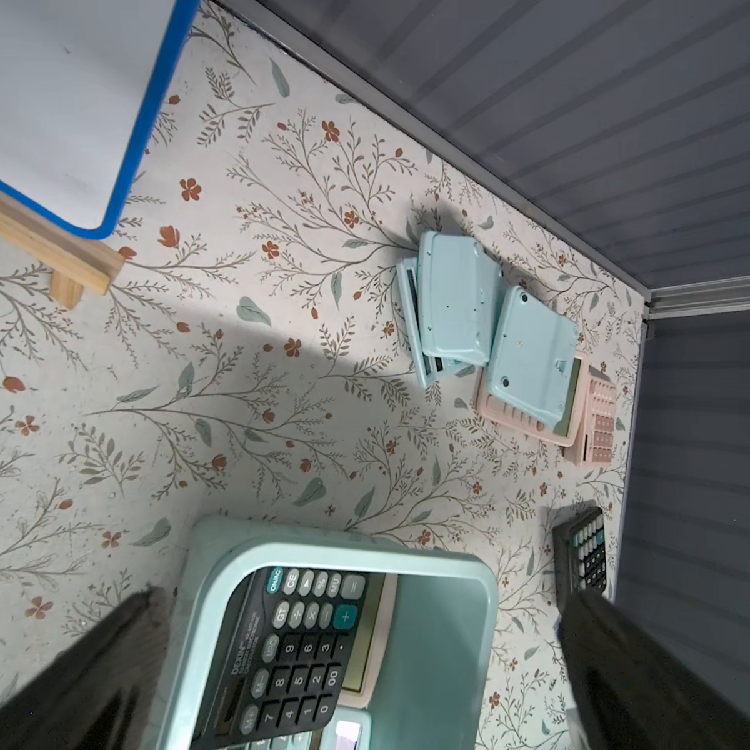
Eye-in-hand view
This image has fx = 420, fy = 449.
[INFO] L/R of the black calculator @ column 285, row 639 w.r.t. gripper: left
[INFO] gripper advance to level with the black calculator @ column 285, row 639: 4.9 inches
